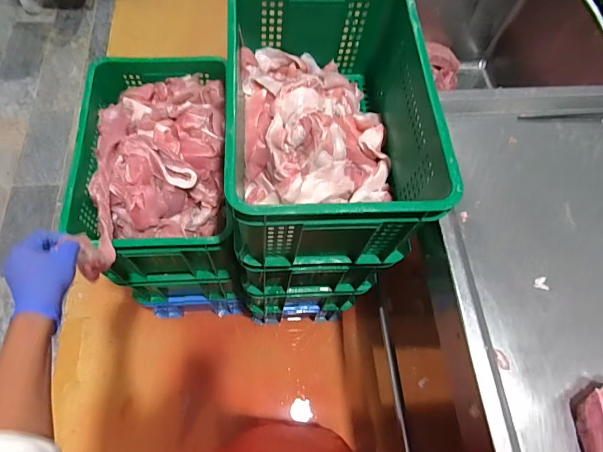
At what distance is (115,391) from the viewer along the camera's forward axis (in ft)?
4.181

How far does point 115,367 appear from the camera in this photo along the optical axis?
4.276 feet

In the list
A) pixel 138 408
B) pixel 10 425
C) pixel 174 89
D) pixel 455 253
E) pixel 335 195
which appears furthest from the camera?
pixel 138 408

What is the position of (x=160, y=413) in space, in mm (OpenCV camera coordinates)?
(-472, 628, 1272)

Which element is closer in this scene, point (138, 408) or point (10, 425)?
point (10, 425)

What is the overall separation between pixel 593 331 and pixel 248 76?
0.810 m

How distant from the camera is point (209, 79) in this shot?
3.244 ft

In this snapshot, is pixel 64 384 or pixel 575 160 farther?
pixel 64 384

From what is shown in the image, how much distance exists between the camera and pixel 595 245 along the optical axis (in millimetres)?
757

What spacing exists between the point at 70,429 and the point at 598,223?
60.66 inches

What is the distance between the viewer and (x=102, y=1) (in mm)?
1929

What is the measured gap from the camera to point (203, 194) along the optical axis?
85.6 cm

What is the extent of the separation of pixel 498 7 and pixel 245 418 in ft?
5.730

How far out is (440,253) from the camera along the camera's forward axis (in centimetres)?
71.9

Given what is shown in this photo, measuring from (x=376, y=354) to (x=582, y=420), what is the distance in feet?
2.712

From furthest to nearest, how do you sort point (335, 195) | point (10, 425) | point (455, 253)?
point (335, 195) > point (455, 253) > point (10, 425)

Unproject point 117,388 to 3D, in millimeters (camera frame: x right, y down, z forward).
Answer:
(-628, 551, 1281)

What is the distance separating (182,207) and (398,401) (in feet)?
2.784

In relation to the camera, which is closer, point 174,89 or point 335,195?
point 335,195

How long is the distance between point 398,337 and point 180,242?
3.258ft

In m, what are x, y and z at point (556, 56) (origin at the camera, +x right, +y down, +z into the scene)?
(0.875, -0.586, 1.379)

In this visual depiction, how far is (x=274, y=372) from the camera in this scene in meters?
1.365

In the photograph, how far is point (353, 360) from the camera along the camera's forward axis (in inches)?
55.36
